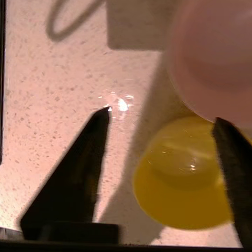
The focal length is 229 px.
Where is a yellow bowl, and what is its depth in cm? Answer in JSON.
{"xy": [182, 182], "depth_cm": 27.5}
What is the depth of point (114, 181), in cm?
29.2
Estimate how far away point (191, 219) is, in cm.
26.0
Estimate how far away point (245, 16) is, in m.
0.196
